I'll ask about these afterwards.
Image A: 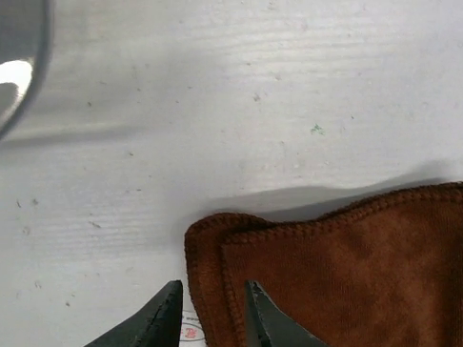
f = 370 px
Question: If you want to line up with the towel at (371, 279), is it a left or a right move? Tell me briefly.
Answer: From the hand's current position, the towel at (371, 279) is to the right.

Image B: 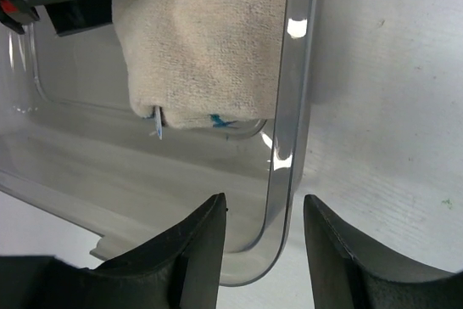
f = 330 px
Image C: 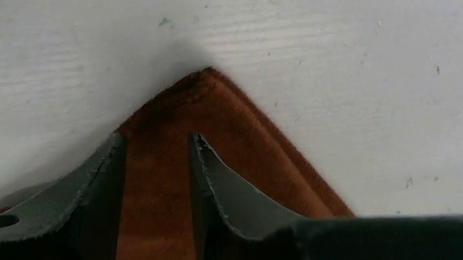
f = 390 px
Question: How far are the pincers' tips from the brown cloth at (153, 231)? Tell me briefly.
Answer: The brown cloth at (153, 231) sits 7.2 cm from the gripper's fingertips.

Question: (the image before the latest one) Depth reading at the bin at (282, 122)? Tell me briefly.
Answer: Looking through the camera, the bin at (282, 122) is about 15.5 cm away.

